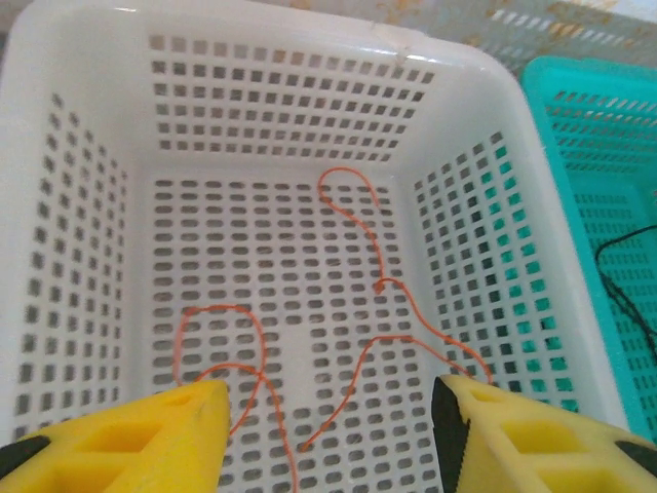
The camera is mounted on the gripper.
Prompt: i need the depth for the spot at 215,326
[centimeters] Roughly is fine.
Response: I'd say 25 cm.

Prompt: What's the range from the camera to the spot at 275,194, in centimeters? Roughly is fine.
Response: 28 cm, roughly.

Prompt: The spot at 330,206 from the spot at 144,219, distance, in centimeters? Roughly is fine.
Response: About 12 cm apart.

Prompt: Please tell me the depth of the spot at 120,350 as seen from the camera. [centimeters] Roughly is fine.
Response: The depth is 21 cm.

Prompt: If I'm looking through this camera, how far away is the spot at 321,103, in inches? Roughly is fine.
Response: About 10 in.

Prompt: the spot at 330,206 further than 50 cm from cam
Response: no

